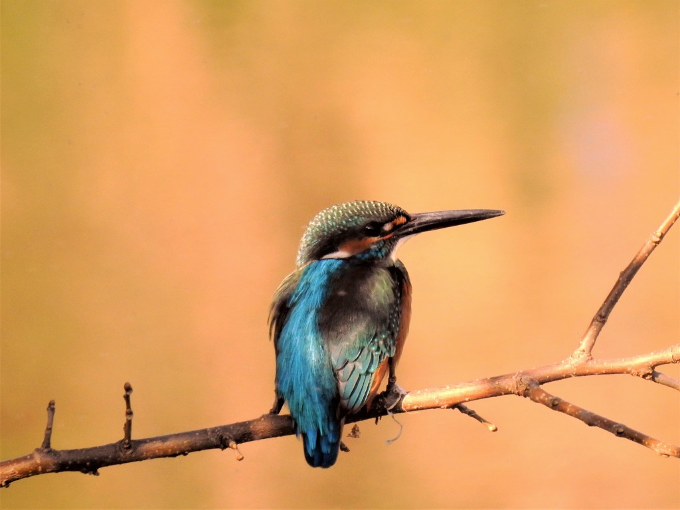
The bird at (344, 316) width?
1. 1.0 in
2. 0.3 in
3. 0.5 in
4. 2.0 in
4
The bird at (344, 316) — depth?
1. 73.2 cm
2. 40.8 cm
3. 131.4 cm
2
